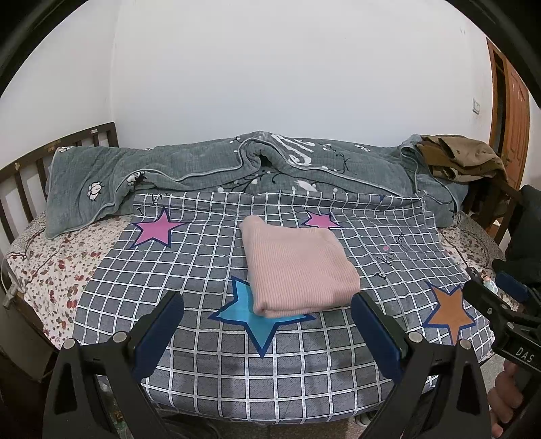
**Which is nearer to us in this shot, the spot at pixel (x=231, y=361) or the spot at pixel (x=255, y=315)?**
The spot at pixel (x=231, y=361)

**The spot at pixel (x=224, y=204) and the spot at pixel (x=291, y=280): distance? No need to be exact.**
~37 centimeters

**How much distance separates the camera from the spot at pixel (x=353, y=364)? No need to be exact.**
~27 centimeters

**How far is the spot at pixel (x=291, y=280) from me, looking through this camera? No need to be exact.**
~33 centimeters

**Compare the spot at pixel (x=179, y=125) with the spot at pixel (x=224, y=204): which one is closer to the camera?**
The spot at pixel (x=224, y=204)

